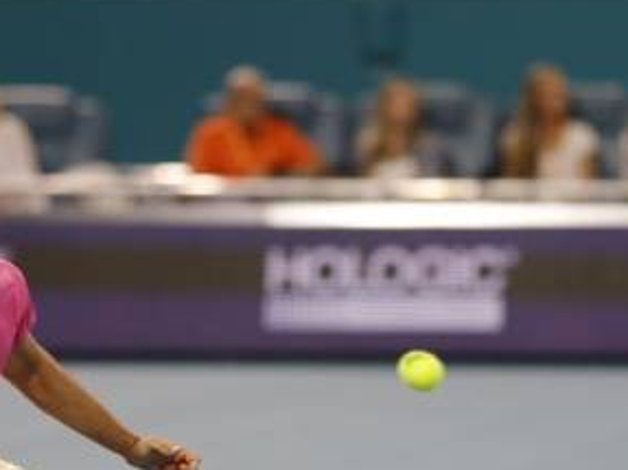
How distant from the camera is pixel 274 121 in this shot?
1871 cm

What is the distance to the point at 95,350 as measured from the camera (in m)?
17.8

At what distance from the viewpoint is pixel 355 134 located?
66.8 ft

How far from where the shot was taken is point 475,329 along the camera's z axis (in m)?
17.4

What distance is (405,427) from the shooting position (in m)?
14.4

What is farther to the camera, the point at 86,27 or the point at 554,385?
the point at 86,27

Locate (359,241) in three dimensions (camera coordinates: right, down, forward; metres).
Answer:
(0.26, 0.04, 17.39)

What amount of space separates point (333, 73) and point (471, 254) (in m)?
6.16

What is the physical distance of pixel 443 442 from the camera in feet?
45.3

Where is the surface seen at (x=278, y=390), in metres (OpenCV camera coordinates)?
(-0.18, 0.81, 16.11)

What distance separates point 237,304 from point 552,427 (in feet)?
12.0

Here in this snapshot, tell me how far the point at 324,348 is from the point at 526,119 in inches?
75.0

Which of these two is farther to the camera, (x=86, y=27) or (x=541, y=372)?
(x=86, y=27)

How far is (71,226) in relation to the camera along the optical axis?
58.2ft

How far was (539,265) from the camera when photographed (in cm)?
1733

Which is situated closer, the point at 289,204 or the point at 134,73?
the point at 289,204

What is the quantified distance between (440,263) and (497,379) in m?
0.96

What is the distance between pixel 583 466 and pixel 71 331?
5511mm

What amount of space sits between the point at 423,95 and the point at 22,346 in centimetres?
1268

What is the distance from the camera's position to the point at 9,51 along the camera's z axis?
24107 mm

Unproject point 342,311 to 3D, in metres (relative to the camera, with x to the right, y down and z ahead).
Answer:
(0.16, 0.43, 17.47)
